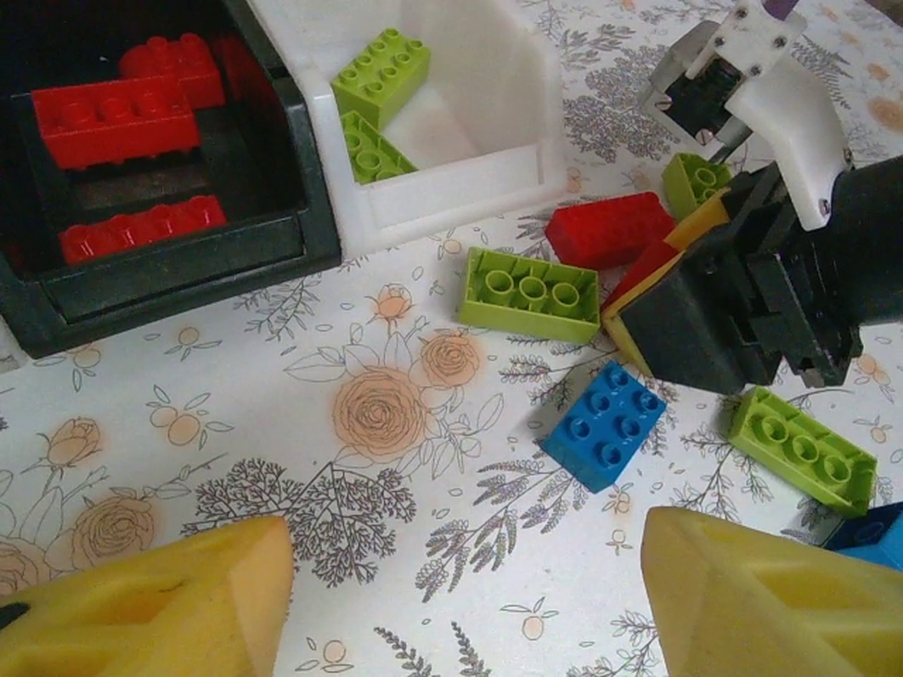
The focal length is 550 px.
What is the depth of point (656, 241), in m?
0.27
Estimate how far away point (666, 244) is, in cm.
26.8
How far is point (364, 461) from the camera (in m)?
0.23
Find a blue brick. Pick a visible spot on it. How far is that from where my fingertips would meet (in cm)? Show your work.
Where the fingertips would meet: pixel (466, 540), depth: about 9.4 cm
Blue brick: pixel (604, 423), depth: about 23.1 cm
Forward = object depth - fingertip depth = 23.1 - 9.4 = 13.7 cm
Right of the fingertips: about 6.1 cm
Down from the fingertips: about 0.1 cm
Distance = sqrt(forward^2 + right^2 + down^2) = sqrt(13.7^2 + 6.1^2 + 0.1^2) = 15.0 cm
